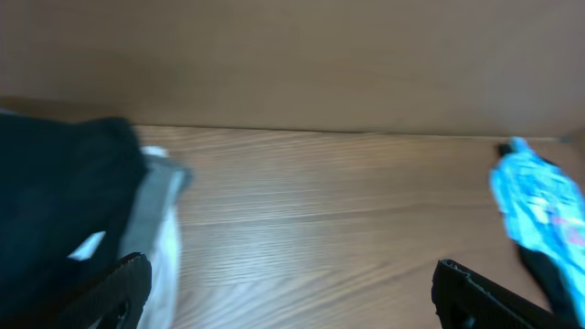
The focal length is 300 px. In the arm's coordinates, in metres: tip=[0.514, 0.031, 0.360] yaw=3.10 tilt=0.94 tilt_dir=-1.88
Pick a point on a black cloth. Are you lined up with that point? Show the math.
Black cloth: at (74, 167)
Spot straight below the gripper: (199, 294)
Error right in the picture ≈ -0.143 m
Error up in the picture ≈ 0.106 m
Picture right, in the arm's axes = (cos(yaw), sin(yaw)) = (cos(3.10), sin(3.10)) = (-0.999, 0.042)
Picture up, in the arm's axes = (-sin(yaw), cos(yaw)) = (-0.042, -0.999)
Move = error right * picture right + error up * picture up = -0.143 * (-0.999, 0.042) + 0.106 * (-0.042, -0.999) = (0.138, -0.112) m
Target = tip + move = (0.514, 0.031) + (0.138, -0.112) = (0.652, -0.081) m
Distance to move = sqrt(0.138^2 + (-0.112)^2) = 0.178 m
Lined up (within 0.02 m)? 0.178 >= 0.02, so no
